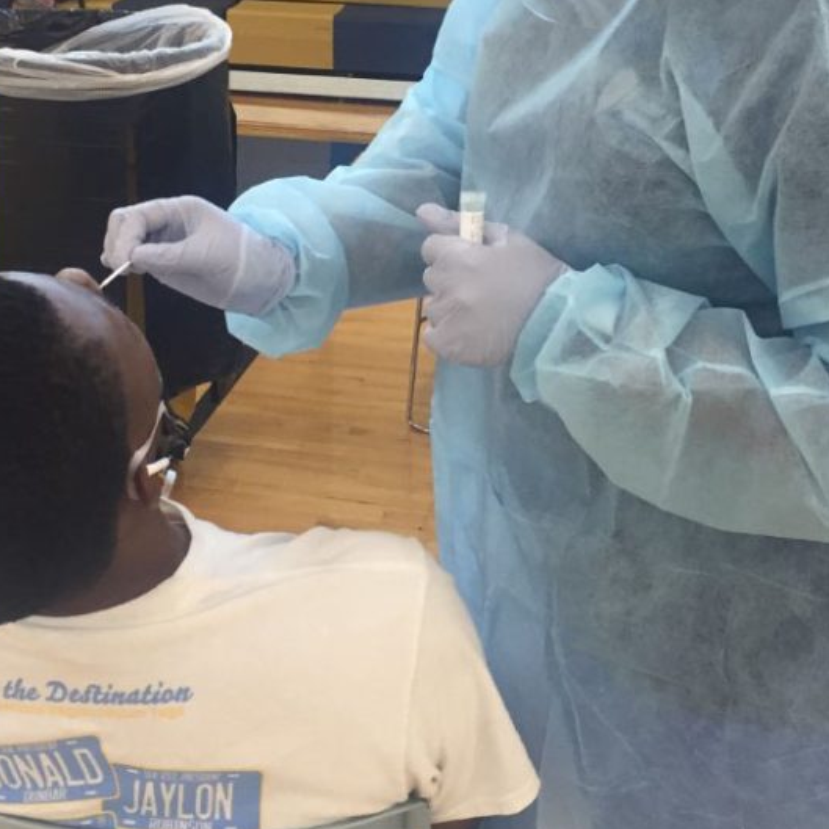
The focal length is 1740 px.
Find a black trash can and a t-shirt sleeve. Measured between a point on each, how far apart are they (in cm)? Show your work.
Black trash can: pixel (66, 155), depth ≈ 228.9 cm
T-shirt sleeve: pixel (459, 718), depth ≈ 105.8 cm
Offset in the image plane ≈ 64.4 cm
Depth offset = 228.9 - 105.8 = 123.1 cm
Distance = √(offset in the image plane² + depth offset²) = √(64.4² + 123.1²) = 138.9 cm
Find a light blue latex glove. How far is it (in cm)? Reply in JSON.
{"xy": [201, 254], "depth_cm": 130.5}
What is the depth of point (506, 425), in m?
1.229
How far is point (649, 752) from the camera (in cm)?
120.9
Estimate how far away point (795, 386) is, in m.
1.035
